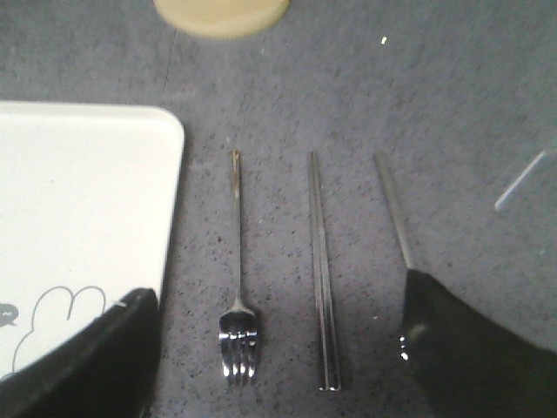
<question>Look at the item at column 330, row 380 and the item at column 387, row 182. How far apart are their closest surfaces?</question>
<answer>approx. 0.048m</answer>
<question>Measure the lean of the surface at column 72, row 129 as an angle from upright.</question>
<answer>approx. 88 degrees</answer>
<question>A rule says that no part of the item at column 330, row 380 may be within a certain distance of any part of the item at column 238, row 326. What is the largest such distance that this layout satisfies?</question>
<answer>approx. 0.041m</answer>
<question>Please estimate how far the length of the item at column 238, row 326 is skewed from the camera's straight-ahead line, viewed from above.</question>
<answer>approx. 7 degrees</answer>
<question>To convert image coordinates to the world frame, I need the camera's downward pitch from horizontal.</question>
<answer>approx. 62 degrees</answer>
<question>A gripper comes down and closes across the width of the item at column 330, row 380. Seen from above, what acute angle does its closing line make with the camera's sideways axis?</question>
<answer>approx. 4 degrees</answer>
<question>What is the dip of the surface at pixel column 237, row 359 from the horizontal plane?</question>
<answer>approx. 14 degrees</answer>
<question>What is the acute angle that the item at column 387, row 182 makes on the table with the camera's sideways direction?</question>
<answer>approx. 82 degrees</answer>
